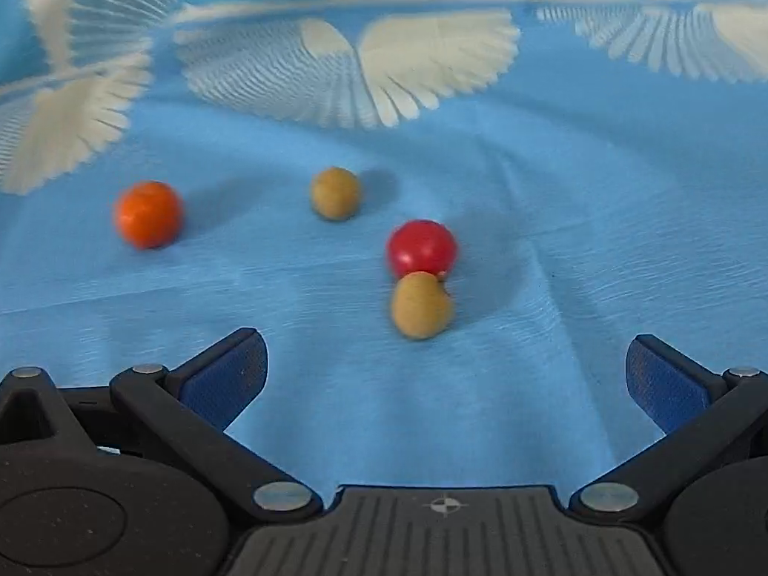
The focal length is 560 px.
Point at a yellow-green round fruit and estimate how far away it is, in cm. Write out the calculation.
Location: (422, 305)
Edges: (402, 278), (436, 333)
Apparent span = sqrt((436 - 402)^2 + (333 - 278)^2) = 65 px
Real span: about 2.7 cm
Depth = focal length * real span / apparent span = 560 * 2.7 / 65 = 23.3 cm
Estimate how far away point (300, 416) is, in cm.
20.1
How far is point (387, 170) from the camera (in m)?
0.310
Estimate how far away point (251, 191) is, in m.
0.306
